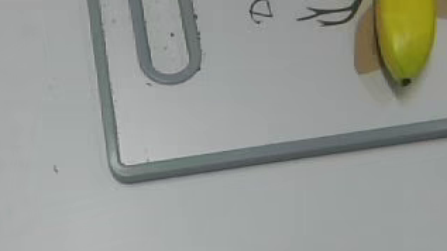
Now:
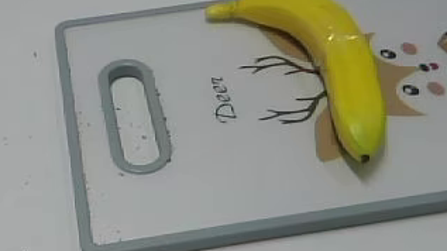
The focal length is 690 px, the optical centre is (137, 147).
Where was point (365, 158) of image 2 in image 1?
[406, 82]
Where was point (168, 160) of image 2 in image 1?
[198, 68]
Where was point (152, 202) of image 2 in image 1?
[181, 117]
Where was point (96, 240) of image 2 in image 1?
[123, 160]
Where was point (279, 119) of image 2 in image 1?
[319, 19]
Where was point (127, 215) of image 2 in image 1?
[155, 131]
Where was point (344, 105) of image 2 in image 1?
[391, 15]
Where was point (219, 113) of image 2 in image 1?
[253, 10]
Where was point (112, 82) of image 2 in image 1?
out of view
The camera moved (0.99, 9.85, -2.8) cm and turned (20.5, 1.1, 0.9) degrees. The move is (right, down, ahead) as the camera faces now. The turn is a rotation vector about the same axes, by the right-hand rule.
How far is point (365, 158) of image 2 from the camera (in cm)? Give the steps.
Match in image 1: (406, 82)
Lens distortion: small
Without the rotation = (406, 82) rotated by (-20.5, -1.1, -0.9) degrees = (399, 329)
Parallax in y = 329 - 158 = 171 px
Pixels from centre = 329 - 147 = 182 px
Depth = (focal length × move down - pixels from centre × move ahead) / parallax = (690 × 9.85 - 182 × (-2.8)) / 171 = (6796.5 - (-509.6)) / 171 = 7306.1 / 171 = 42.7 cm
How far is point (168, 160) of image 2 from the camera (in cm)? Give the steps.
Match in image 1: (198, 68)
Lens distortion: small
Without the rotation = (198, 68) rotated by (-20.5, -1.1, -0.9) degrees = (187, 318)
Parallax in y = 318 - 160 = 158 px
Pixels from centre = 318 - 147 = 171 px
Depth = (focal length × move down - pixels from centre × move ahead) / parallax = (690 × 9.85 - 171 × (-2.8)) / 158 = (6796.5 - (-478.8)) / 158 = 7275.3 / 158 = 46.0 cm
